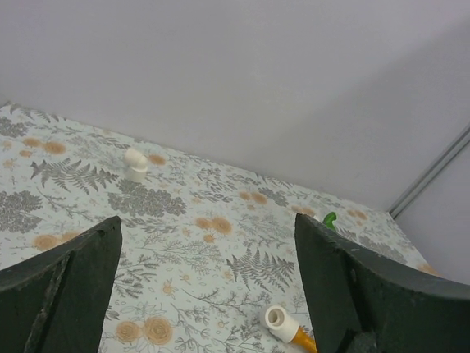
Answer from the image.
Which direction and how far sideways to align the fingertips with the white fitting at (276, 319) in centimetres? Use a full sentence. Centering the tool tip on the white fitting at (276, 319) calls for a sideways translation of 9.6 cm right.
Report the distance the white fitting at (276, 319) lies ahead of the fingertips along the gripper's heading. Report lengths in centimetres. Use a full sentence. The approach depth from the fingertips to the white fitting at (276, 319) is about 7.0 cm.
